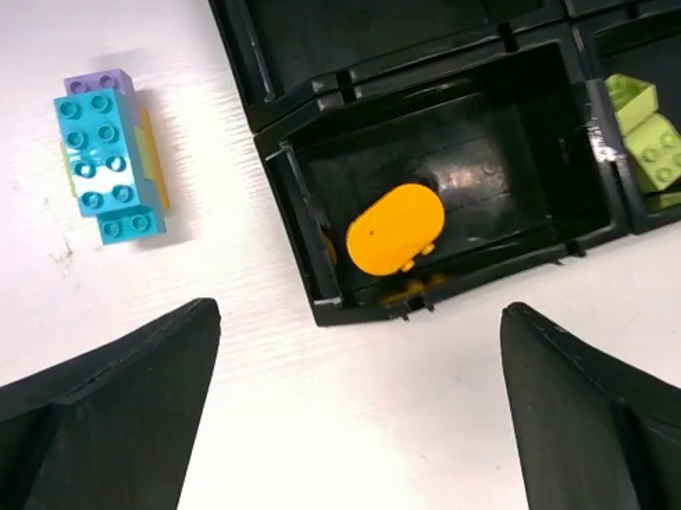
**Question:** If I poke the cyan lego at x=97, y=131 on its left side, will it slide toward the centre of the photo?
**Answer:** yes

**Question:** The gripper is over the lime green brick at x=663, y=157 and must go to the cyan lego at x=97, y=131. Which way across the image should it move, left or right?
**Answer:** left

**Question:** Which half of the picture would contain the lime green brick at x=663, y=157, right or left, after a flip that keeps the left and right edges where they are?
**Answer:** right

